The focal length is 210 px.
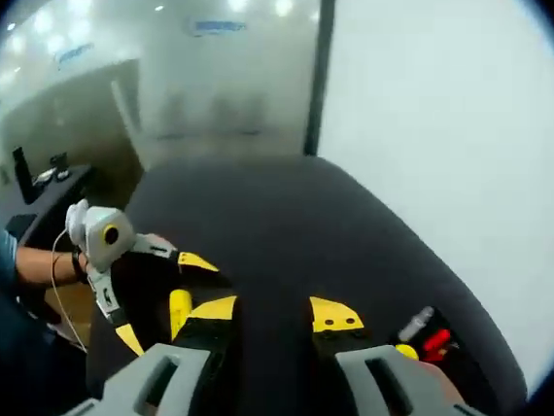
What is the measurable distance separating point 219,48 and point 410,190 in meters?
0.803

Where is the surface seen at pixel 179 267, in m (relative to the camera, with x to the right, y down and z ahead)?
(-0.130, 0.080, 0.245)

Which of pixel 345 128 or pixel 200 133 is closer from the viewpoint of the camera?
pixel 345 128

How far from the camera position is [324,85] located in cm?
74.1

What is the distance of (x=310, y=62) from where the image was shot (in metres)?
0.708

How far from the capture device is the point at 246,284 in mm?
290

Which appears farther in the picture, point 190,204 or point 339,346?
point 190,204

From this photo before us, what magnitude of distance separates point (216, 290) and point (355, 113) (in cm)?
66.6

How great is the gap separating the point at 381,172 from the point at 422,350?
0.539 meters

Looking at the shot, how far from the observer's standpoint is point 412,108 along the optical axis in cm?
40.1

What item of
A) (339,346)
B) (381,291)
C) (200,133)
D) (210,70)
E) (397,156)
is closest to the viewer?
(339,346)

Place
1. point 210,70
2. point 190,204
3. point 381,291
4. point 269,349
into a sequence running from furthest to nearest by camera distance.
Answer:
point 210,70 > point 190,204 > point 381,291 > point 269,349

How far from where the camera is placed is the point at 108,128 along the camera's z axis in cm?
59.6

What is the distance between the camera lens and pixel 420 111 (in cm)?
38.1

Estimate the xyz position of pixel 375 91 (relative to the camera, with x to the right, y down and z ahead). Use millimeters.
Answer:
(304, -357, 509)

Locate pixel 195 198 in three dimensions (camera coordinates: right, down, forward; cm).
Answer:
(-19.7, -2.2, 47.5)

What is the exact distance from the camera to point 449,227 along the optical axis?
35.2 cm

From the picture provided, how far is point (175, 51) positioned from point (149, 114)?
0.901ft

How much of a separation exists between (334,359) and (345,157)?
740 millimetres

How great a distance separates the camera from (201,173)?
60.0 cm

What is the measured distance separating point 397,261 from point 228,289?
323mm

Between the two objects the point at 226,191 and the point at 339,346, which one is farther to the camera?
the point at 226,191

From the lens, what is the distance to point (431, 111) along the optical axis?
35.1 centimetres
